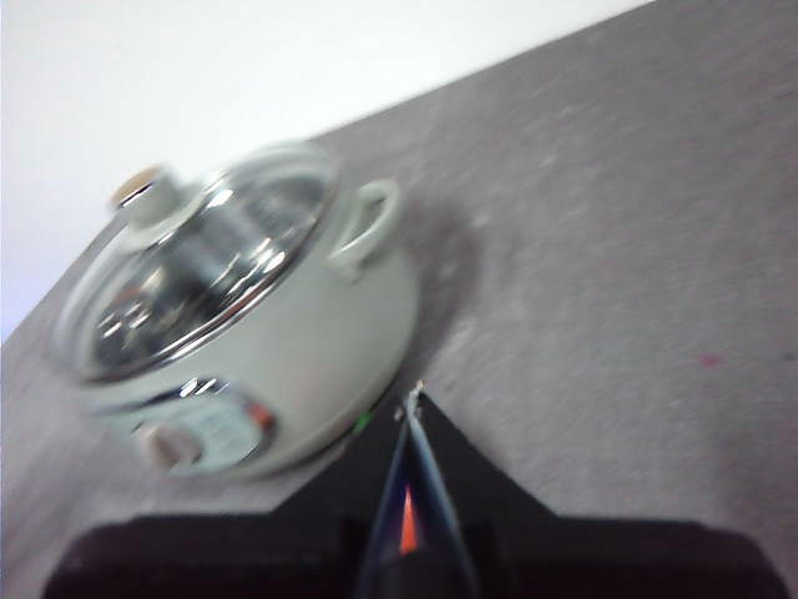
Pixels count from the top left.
With the gripper camera view in mind, would the knob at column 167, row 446 be wider than 2 cm? Reply YES or NO.
YES

Looking at the picture, is the knob down or up from the pot at column 240, row 323? Just say which.
down

Considering only horizontal position, should the pot at column 240, row 323 be moved right or left to be centred in the frame?
right

